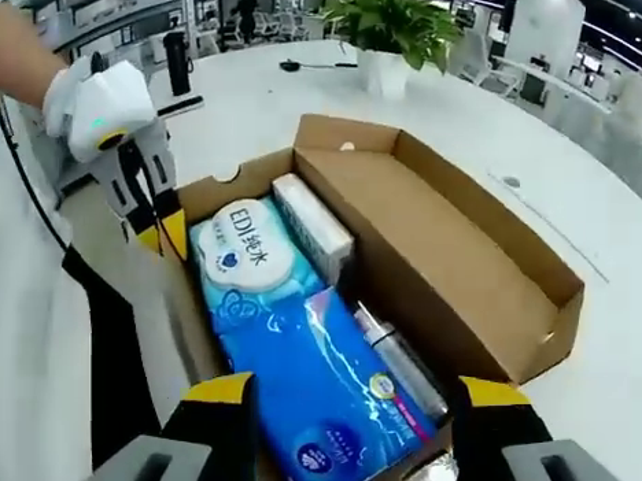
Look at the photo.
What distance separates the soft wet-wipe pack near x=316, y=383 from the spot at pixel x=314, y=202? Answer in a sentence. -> As the crow flies, the soft wet-wipe pack near x=316, y=383 to the spot at pixel x=314, y=202 is 167 millimetres.
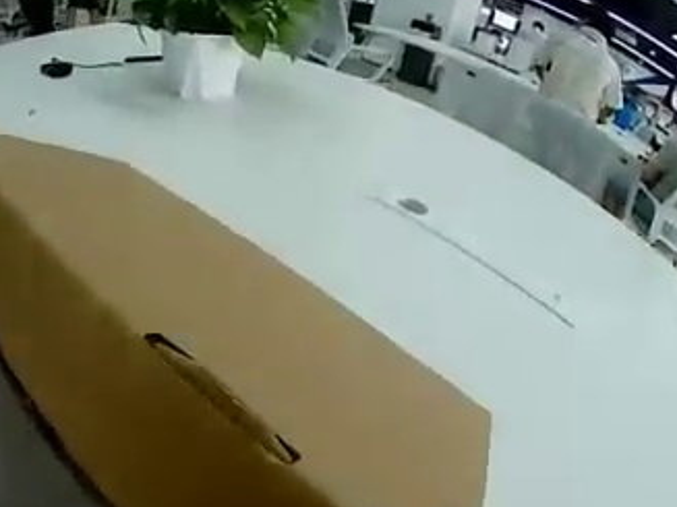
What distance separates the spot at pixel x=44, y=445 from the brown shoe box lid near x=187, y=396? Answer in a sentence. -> As the crow flies, the spot at pixel x=44, y=445 to the brown shoe box lid near x=187, y=396 is 209 millimetres.
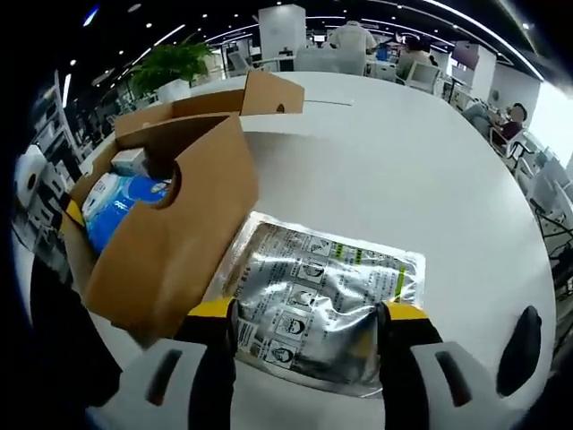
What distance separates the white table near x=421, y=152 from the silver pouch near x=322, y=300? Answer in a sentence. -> As the crow flies, the white table near x=421, y=152 to the silver pouch near x=322, y=300 is 273 millimetres.
